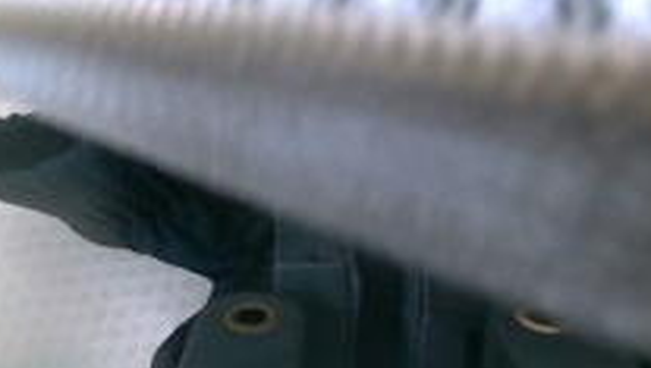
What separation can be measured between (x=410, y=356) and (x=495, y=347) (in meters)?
0.013

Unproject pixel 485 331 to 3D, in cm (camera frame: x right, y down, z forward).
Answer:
(1.7, 1.6, 7.4)

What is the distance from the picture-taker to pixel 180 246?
105mm

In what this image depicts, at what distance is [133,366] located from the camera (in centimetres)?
10.3

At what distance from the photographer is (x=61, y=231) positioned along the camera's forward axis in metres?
0.119

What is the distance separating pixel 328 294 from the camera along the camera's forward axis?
0.080 metres

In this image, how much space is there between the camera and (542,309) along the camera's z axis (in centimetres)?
7.4

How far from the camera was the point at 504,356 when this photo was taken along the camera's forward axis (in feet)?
0.222

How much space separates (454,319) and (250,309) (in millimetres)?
23

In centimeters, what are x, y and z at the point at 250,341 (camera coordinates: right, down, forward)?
(-0.8, 1.5, 6.8)

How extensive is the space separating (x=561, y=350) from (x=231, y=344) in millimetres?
32

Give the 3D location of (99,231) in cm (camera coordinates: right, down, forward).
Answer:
(-3.7, 0.8, 11.0)

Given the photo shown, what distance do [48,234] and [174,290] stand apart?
0.027 meters

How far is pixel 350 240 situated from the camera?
82 mm

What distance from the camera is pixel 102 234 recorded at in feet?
0.361

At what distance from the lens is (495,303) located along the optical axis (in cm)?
7.6
